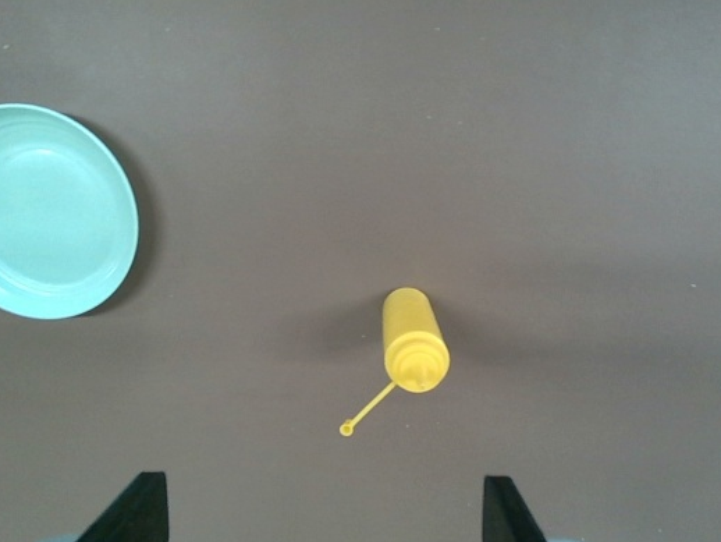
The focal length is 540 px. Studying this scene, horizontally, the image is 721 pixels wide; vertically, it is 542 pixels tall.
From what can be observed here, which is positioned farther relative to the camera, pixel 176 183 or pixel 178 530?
pixel 178 530

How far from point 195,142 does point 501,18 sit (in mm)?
294

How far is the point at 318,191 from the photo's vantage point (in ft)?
1.669

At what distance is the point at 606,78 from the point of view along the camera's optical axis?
1.564 ft

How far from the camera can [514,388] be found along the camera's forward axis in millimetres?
548

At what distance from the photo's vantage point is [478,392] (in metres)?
0.551

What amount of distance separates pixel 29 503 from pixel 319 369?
0.375 metres

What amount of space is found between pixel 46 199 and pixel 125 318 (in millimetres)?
134

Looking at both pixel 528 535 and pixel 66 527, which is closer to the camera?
pixel 528 535

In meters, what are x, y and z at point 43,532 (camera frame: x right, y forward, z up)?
(-0.367, 0.610, -0.303)

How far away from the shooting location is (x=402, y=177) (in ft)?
1.650

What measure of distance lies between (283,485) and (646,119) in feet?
1.694

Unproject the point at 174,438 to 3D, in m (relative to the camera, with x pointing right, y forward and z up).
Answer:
(-0.201, 0.576, -0.181)

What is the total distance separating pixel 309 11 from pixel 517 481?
0.511 meters

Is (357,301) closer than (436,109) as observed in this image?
No

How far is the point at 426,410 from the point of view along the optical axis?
1.830 feet

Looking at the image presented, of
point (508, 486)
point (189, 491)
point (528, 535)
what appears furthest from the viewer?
point (189, 491)

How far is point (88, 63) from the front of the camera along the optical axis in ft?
1.608

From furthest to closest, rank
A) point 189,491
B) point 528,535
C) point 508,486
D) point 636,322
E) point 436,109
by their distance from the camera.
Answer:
point 189,491, point 636,322, point 436,109, point 508,486, point 528,535

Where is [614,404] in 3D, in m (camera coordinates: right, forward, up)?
(0.263, 0.548, -0.139)

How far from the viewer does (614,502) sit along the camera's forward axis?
1.891ft

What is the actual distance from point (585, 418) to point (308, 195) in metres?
0.365

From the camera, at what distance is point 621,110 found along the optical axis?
1.582 ft
